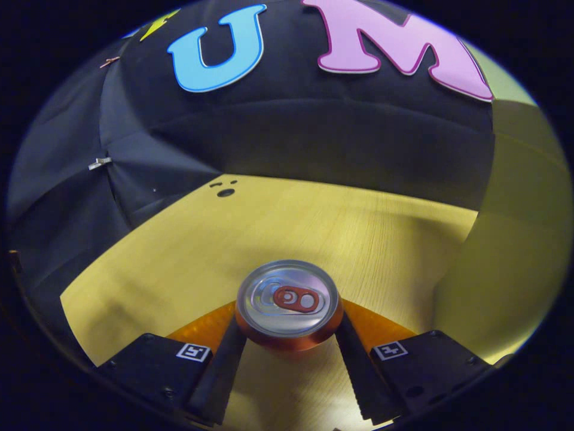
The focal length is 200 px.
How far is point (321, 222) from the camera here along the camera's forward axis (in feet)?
1.248

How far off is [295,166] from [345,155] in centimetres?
15.3

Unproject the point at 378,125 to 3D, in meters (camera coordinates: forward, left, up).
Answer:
(0.318, -0.185, 0.209)

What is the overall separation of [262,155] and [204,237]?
310 mm

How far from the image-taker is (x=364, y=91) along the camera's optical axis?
10.62 inches

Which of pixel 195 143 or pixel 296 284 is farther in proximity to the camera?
pixel 195 143

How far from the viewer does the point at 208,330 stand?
0.082 m

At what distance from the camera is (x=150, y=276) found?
0.277 metres

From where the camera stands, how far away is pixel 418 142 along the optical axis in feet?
1.006

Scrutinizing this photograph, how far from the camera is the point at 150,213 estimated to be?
2.314ft

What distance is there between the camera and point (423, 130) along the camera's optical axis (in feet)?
0.905

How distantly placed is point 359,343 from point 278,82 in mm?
467

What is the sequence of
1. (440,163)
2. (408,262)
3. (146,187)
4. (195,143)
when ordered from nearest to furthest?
1. (408,262)
2. (440,163)
3. (195,143)
4. (146,187)

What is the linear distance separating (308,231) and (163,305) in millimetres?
299

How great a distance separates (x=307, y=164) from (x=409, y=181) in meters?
0.272

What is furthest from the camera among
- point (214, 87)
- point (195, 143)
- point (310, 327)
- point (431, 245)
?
point (195, 143)

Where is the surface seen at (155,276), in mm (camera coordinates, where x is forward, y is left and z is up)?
(277, 244, -124)

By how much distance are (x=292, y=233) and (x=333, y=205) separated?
13.8 centimetres

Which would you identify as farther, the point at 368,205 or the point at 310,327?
the point at 368,205

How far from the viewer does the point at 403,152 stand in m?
0.346

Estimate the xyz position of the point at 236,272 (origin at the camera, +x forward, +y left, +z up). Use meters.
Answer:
(0.286, 0.080, -0.101)

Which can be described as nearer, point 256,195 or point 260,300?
point 260,300

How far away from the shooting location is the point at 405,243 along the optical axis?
0.300 m
